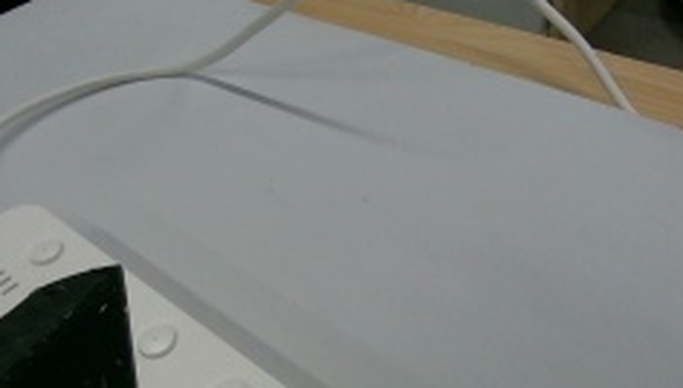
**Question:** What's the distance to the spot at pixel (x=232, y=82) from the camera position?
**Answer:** 44.9 centimetres

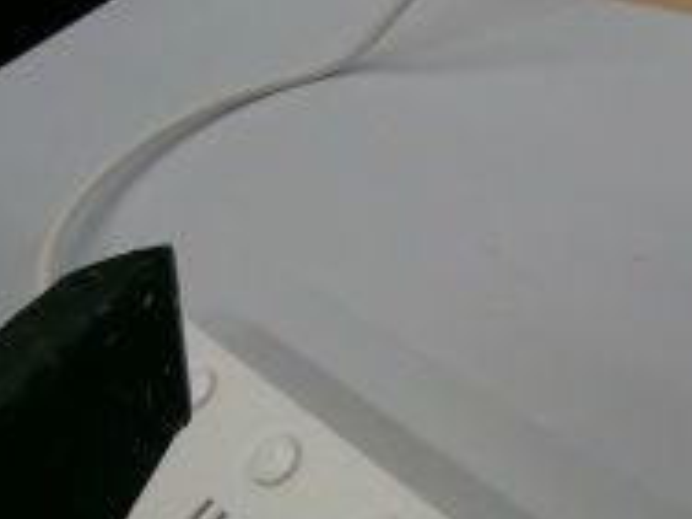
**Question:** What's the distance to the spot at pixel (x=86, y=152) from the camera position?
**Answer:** 43.4 centimetres

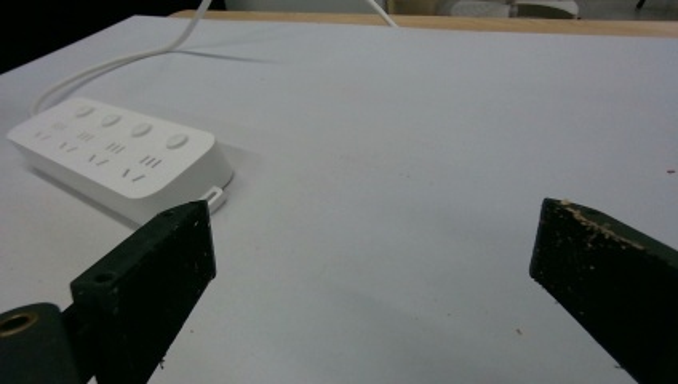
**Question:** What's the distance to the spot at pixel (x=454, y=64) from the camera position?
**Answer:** 31.9 centimetres

